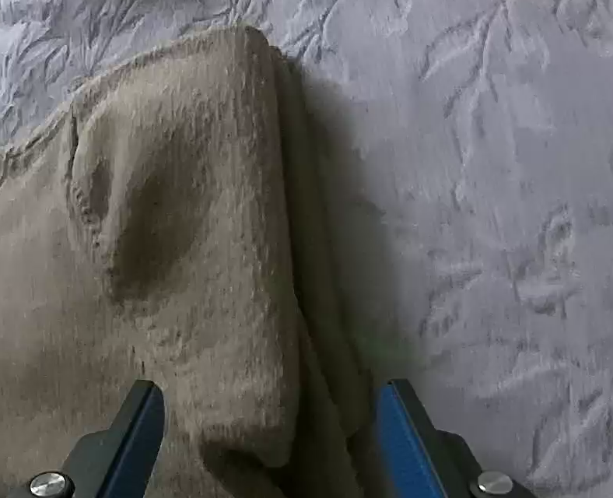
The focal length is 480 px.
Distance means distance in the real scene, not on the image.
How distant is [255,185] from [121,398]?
9.4cm

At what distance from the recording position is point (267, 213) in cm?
14.8

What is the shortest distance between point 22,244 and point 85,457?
0.179 metres

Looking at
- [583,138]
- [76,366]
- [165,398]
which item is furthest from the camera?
[76,366]

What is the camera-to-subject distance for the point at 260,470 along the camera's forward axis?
135 millimetres

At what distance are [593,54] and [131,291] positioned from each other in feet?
0.596

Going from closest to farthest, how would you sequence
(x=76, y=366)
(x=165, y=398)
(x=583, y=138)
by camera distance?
1. (x=583, y=138)
2. (x=165, y=398)
3. (x=76, y=366)

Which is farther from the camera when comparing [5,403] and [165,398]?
[5,403]

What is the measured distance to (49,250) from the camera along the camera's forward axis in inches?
8.01

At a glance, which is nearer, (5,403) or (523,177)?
(523,177)

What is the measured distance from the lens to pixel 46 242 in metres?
0.206

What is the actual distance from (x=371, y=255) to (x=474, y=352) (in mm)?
46

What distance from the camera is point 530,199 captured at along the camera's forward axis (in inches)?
5.17

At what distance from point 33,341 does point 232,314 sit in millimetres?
121

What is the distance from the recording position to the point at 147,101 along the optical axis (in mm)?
177

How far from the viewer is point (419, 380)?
0.141m

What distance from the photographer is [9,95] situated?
0.296 m

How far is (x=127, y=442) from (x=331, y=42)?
0.520 ft

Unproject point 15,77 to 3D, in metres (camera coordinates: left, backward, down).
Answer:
(0.214, -0.294, -0.133)

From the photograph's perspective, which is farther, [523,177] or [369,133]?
[369,133]

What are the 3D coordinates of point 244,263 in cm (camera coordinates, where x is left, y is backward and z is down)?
(1.9, -14.5, 0.4)

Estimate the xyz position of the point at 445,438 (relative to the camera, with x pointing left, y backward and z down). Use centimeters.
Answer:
(-3.0, -9.2, 3.9)

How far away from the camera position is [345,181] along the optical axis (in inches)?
6.55
